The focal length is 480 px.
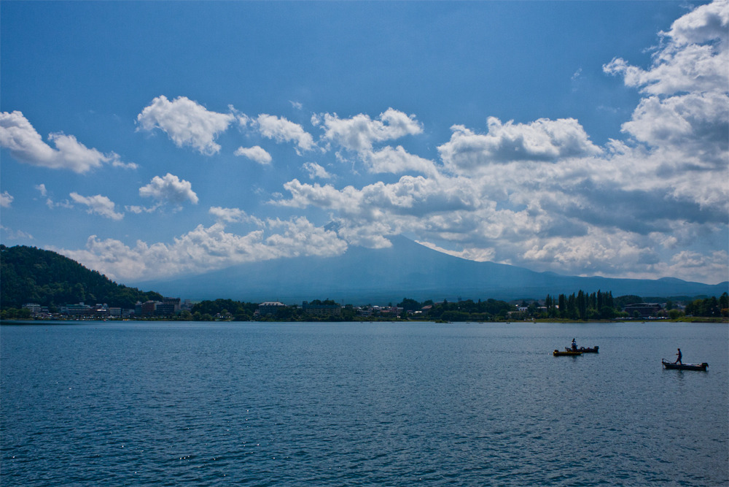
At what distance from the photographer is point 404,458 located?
28.0m

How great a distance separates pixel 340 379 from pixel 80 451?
30.8 meters

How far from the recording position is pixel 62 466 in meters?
26.8

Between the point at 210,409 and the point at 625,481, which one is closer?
the point at 625,481

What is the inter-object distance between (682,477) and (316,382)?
36.3 meters

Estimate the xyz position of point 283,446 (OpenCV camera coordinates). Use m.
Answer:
(-5.05, 12.70, 30.17)

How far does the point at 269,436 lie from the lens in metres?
32.3

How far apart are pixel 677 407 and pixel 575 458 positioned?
20.3m

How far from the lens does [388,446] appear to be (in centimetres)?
3027

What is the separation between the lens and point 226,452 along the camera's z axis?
94.8 ft

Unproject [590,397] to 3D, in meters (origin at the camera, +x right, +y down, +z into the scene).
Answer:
(21.65, 14.71, 46.06)

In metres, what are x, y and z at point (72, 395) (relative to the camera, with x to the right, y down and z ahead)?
(-28.10, 14.59, 46.34)

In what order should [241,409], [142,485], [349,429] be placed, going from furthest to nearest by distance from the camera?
[241,409] → [349,429] → [142,485]

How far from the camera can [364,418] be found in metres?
36.9

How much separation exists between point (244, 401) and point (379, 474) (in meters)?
21.0

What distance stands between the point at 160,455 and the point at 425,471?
1550 centimetres

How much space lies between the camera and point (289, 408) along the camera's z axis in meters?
40.4

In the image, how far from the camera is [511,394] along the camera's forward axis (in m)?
47.0

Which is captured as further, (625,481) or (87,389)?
(87,389)

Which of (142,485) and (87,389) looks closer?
(142,485)

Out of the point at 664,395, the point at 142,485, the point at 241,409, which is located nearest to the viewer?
the point at 142,485

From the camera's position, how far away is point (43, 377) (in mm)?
57375

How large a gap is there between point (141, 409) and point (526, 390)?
36305 millimetres
